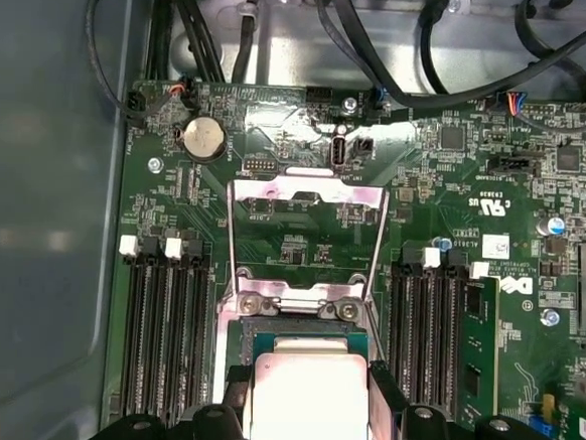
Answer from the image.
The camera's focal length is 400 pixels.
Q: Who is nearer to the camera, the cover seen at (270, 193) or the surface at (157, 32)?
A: the cover seen at (270, 193)
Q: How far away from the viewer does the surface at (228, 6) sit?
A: around 22.1 cm
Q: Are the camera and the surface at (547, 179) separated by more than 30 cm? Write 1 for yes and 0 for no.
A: 0
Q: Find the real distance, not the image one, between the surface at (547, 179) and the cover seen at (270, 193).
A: around 14.2 cm
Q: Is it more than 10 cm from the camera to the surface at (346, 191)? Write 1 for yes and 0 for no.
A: 1
